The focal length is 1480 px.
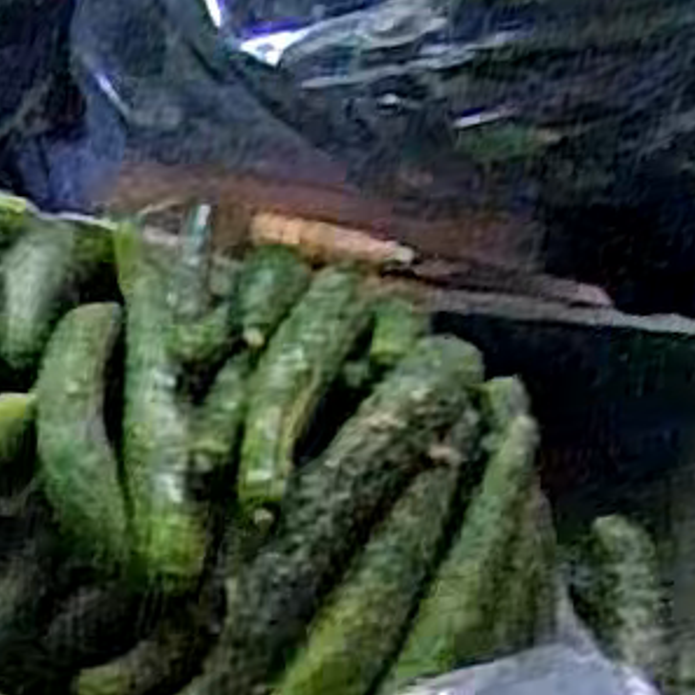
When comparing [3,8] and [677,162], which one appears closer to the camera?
[677,162]

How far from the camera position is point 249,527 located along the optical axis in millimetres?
590

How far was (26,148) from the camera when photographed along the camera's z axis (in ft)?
3.339

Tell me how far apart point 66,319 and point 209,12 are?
0.860 ft

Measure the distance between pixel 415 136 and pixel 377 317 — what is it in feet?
0.688

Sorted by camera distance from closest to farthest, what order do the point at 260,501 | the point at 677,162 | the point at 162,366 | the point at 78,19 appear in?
the point at 260,501, the point at 162,366, the point at 677,162, the point at 78,19

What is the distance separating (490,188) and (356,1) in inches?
5.61

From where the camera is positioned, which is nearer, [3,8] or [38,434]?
[38,434]

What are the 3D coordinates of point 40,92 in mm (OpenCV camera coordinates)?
(-208, -172, 999)

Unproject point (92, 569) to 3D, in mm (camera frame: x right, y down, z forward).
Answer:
(-111, 97, 631)

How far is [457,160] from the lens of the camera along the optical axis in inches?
33.99

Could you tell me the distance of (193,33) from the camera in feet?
2.851

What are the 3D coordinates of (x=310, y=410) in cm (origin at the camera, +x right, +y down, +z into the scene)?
(-1.6, 2.7, 61.8)

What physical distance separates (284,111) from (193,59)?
0.066 meters

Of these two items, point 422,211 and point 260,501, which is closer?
point 260,501

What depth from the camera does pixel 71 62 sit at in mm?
955

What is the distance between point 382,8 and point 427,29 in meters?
0.027

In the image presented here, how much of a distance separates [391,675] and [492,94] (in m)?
0.371

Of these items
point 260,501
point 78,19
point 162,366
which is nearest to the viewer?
point 260,501

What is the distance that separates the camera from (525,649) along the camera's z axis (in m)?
0.619

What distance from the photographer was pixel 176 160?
936 mm

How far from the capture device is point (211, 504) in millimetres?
598

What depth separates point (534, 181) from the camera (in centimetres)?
87.0
